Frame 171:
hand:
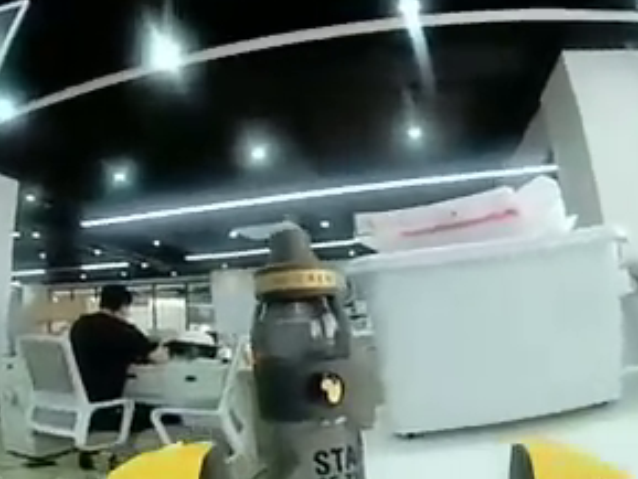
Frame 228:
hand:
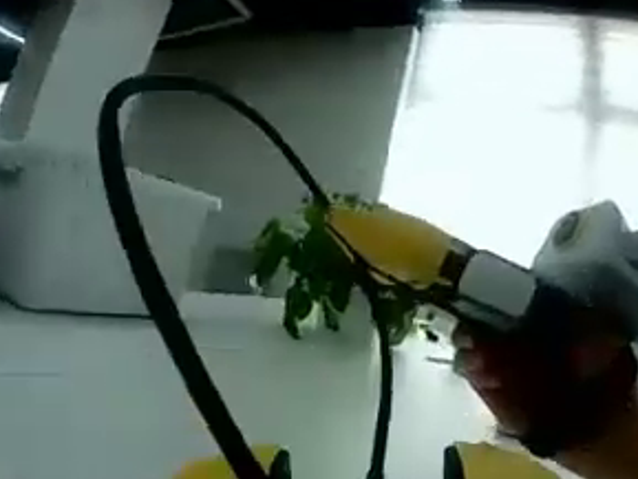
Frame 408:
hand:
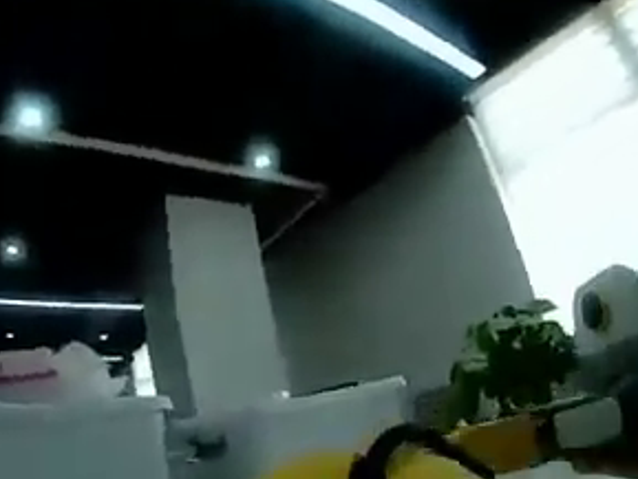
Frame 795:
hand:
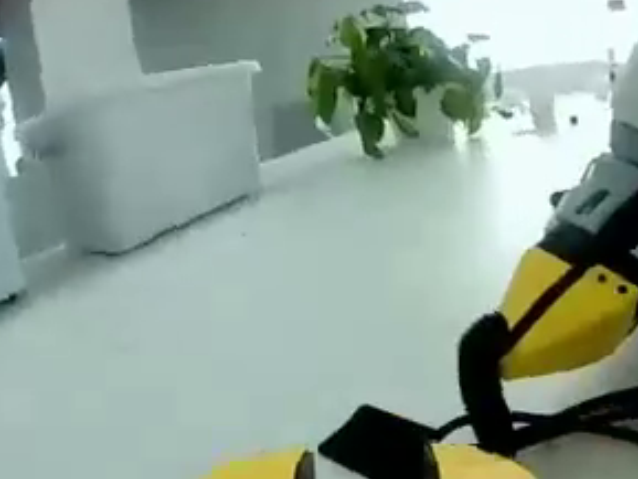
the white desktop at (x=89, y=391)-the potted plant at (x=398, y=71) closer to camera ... the white desktop
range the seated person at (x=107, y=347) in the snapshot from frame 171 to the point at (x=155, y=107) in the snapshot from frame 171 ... 2.23m
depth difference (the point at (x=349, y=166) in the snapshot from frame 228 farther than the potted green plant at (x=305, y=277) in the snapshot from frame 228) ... 1.80m
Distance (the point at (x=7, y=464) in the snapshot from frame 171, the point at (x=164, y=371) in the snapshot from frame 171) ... 1.50m
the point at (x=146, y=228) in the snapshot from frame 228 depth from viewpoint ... 0.72m
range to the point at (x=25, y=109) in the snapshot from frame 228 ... 2.28m
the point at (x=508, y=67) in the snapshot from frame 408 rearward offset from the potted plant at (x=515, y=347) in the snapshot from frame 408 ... 1.71m
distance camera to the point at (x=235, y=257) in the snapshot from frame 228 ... 3.07m
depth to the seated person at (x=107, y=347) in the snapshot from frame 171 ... 2.36m
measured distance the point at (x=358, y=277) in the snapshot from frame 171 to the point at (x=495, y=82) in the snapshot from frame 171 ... 3.53m
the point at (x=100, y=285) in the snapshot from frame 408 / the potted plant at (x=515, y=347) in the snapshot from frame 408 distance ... 4.70m
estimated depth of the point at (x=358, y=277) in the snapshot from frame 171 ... 0.66m
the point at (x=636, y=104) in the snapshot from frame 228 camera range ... 2.05m
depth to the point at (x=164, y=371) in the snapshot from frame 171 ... 2.38m
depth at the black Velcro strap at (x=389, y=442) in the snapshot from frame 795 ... 0.18m
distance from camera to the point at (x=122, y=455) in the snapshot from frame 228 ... 0.28m
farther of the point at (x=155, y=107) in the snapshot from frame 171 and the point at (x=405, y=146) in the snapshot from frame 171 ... the point at (x=405, y=146) in the snapshot from frame 171
